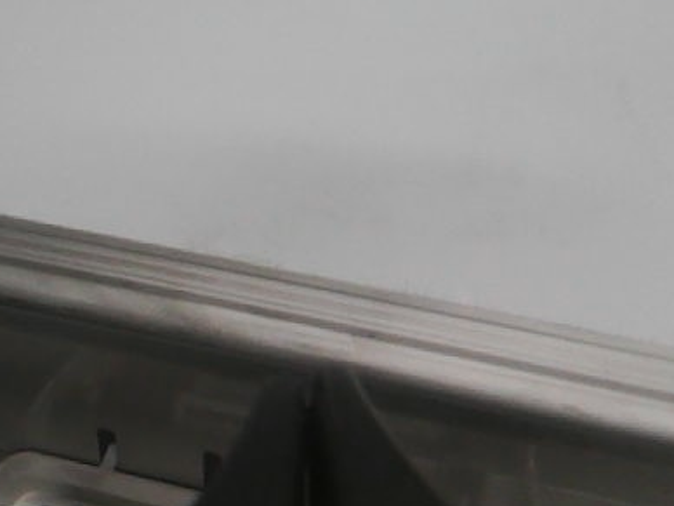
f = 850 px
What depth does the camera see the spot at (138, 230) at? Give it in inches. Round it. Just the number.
8
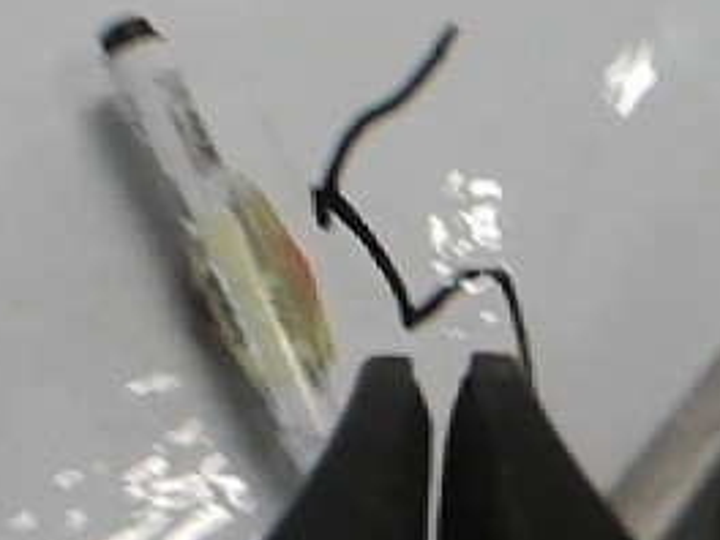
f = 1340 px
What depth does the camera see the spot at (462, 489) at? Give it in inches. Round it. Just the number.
4
